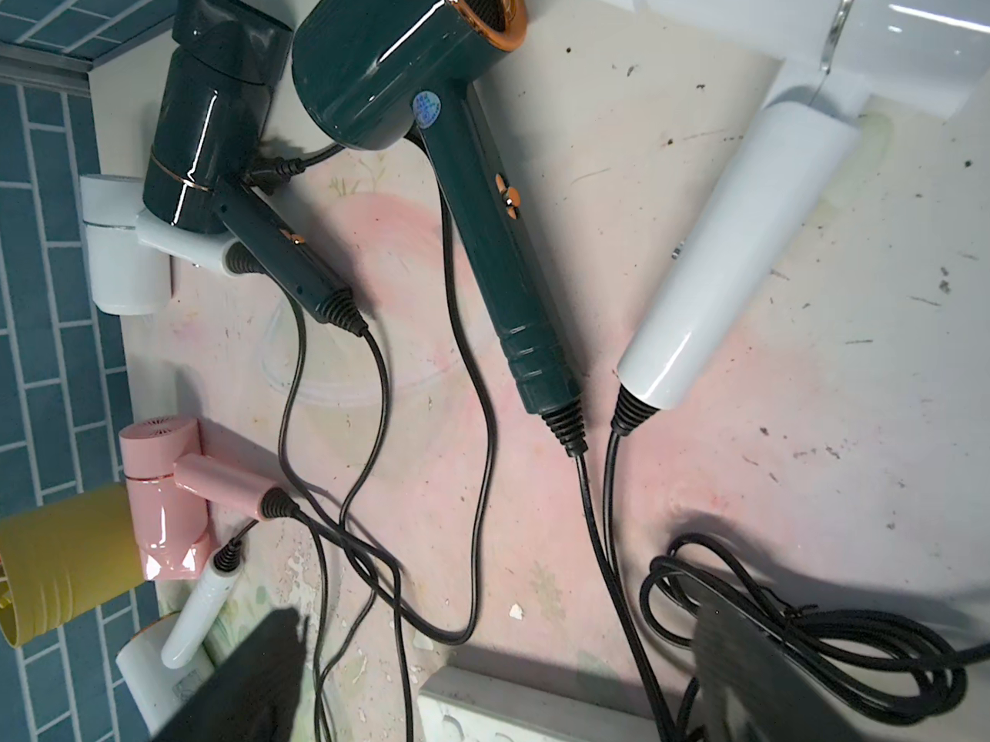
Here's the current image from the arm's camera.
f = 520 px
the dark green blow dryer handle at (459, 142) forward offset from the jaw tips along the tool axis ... 20.6 cm
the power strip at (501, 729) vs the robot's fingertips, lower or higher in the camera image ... lower
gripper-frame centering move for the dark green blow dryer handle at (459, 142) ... 1.3 cm to the left; 4.9 cm up
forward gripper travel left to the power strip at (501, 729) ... 11.3 cm
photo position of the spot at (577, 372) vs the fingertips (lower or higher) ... higher
